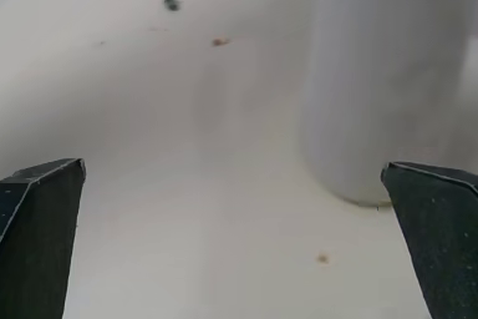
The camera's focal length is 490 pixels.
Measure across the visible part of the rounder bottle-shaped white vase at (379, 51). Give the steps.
True size ≈ 6.8 cm
Edge pixels: (312, 41), (462, 64)
Apparent size = √((462 − 312)² + (64 − 41)²) = 152 px
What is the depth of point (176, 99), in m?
0.349
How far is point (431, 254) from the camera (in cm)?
8.7
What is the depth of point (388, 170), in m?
0.103
